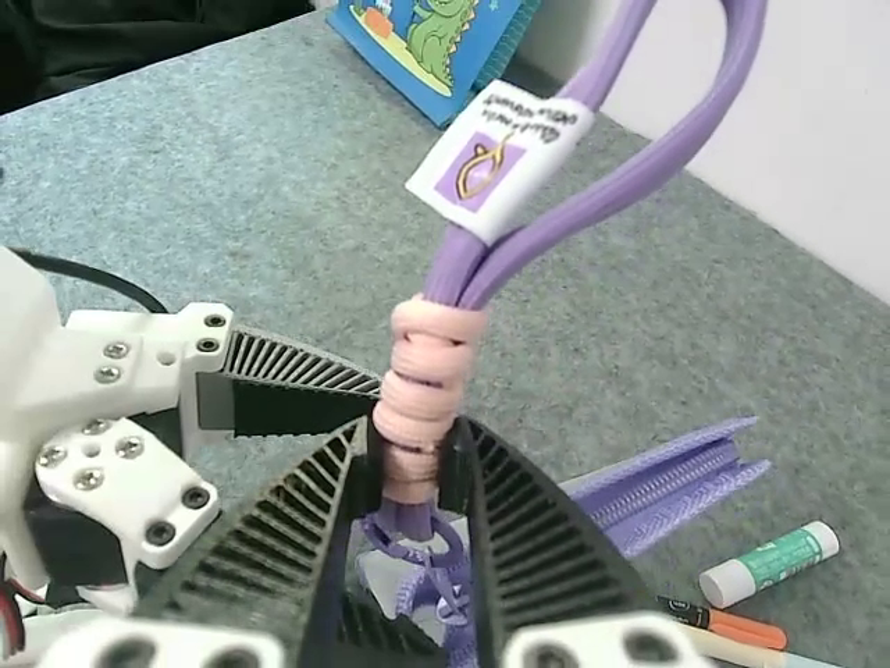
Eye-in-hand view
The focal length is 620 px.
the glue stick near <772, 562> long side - 8.6 cm
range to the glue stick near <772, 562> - 34.8 cm
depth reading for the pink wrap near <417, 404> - 11.6 cm
